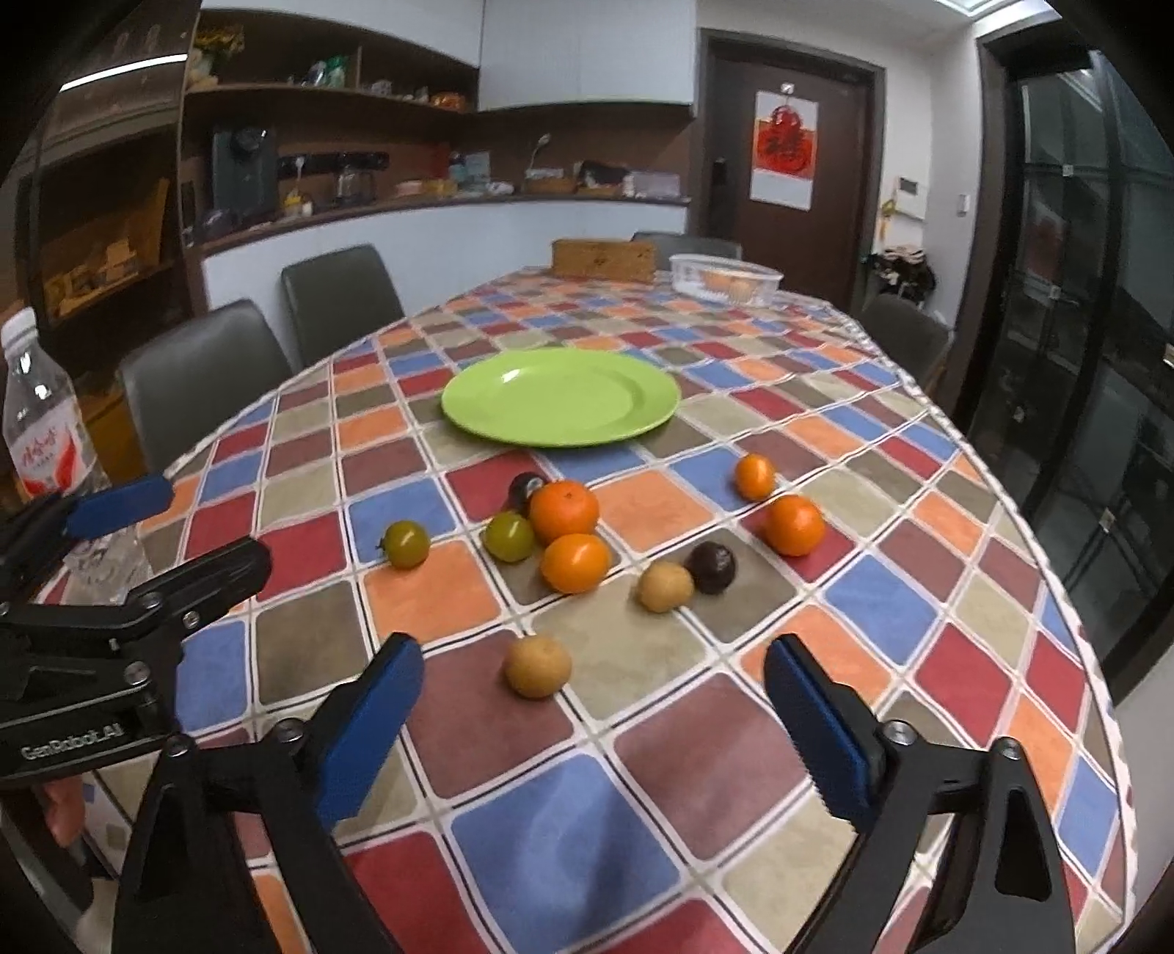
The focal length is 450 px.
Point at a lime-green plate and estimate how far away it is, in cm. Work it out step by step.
Pixel: (544, 395)
Endpoints: (442, 397), (679, 397)
Span in pixels = 679 - 442 = 237 px
Real span: about 21.7 cm
Distance = focal length * real span / span in pixels = 450 * 21.7 / 237 = 41.2 cm
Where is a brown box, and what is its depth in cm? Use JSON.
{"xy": [609, 260], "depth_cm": 97.7}
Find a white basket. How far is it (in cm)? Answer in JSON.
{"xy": [715, 279], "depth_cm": 84.2}
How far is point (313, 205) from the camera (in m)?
1.17
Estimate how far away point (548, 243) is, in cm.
190.1
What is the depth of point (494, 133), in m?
1.77
